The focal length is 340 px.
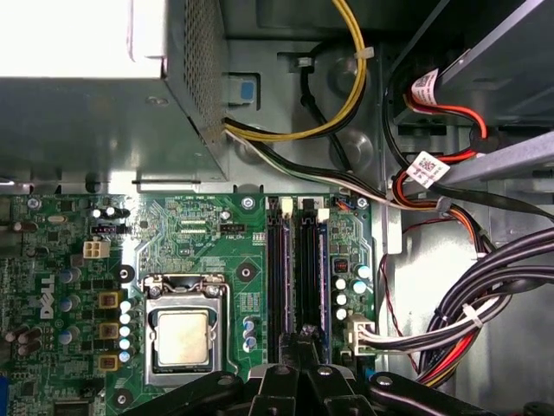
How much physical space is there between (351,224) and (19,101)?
0.586 feet

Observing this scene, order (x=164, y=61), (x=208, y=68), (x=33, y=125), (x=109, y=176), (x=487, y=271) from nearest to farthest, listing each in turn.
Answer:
1. (x=164, y=61)
2. (x=33, y=125)
3. (x=208, y=68)
4. (x=487, y=271)
5. (x=109, y=176)

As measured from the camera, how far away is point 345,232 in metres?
0.220

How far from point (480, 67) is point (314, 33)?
11.6 centimetres

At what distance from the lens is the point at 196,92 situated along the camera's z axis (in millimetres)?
116

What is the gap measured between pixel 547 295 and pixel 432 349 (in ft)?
0.444

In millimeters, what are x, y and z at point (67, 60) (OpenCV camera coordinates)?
(-47, -34, 76)

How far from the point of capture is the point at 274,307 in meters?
0.209

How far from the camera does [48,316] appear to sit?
208 millimetres

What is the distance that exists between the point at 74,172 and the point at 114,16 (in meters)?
0.140

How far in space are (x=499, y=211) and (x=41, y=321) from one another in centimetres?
27.3

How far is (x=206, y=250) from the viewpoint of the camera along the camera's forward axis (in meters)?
0.215

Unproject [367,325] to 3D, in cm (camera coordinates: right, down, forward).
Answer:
(5.2, 6.4, 19.4)

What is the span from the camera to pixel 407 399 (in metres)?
0.096

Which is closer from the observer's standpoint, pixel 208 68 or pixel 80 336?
pixel 208 68

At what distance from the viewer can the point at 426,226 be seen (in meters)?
0.238

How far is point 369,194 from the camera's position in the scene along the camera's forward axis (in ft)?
0.691

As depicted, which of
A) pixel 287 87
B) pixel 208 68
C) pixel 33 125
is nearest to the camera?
pixel 33 125

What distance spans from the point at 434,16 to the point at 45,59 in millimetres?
177

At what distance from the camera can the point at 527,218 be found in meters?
0.174

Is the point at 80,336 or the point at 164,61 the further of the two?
the point at 80,336

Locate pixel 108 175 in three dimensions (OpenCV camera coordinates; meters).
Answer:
(-0.098, -0.022, 0.200)

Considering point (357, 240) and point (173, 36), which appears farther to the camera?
point (357, 240)
